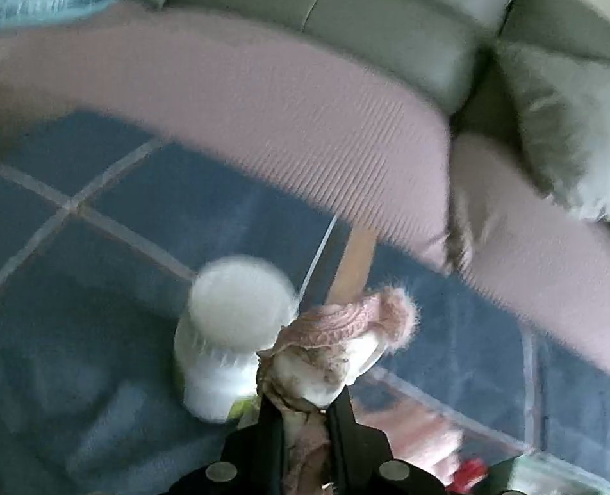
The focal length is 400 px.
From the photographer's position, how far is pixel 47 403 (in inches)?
7.14

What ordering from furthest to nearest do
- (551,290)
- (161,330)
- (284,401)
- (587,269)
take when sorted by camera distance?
(587,269), (551,290), (161,330), (284,401)

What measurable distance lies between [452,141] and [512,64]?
224 millimetres

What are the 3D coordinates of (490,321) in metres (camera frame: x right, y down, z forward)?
(0.184, 0.069, 0.353)

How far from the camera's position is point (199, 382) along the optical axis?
179mm

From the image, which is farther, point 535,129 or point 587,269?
point 535,129

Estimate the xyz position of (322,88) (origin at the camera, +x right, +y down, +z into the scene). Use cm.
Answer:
(2.8, -25.7, 59.6)

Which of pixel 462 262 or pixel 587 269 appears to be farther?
pixel 587 269

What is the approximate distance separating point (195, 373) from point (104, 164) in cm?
24.2

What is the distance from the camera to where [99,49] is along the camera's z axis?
1.672ft

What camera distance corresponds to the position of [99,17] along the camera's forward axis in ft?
2.08

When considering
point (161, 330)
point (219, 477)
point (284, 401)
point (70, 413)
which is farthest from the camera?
point (161, 330)

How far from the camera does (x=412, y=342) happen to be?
298 mm

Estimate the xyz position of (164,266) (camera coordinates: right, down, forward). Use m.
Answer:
(-0.102, 0.012, 0.274)

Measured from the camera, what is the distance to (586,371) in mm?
357

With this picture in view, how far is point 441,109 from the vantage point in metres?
0.82

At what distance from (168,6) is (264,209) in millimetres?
819

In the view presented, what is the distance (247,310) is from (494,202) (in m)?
0.51

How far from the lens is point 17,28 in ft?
1.67

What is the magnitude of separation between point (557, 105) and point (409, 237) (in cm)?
49.2

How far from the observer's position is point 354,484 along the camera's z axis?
71mm

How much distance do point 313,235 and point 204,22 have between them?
0.61 meters

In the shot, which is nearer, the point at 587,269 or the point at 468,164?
the point at 587,269
